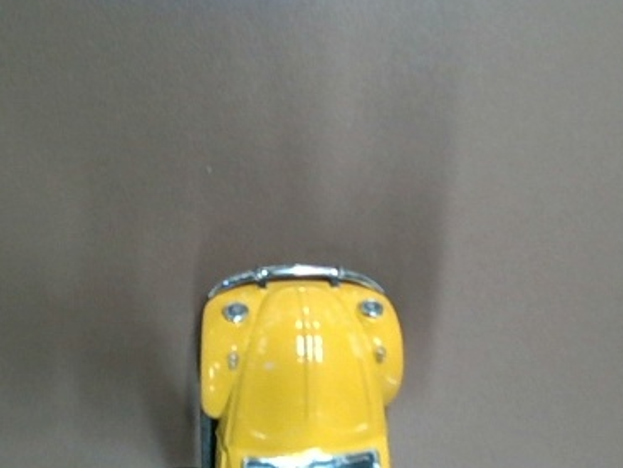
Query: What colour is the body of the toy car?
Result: The toy car's body is yellow.
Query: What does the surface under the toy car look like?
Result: It is a plain, smooth, brownish-grey surface.
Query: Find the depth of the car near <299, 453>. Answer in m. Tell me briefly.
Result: Maybe 0.127 metres.
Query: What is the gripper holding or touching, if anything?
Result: Nothing visible; no gripper in view
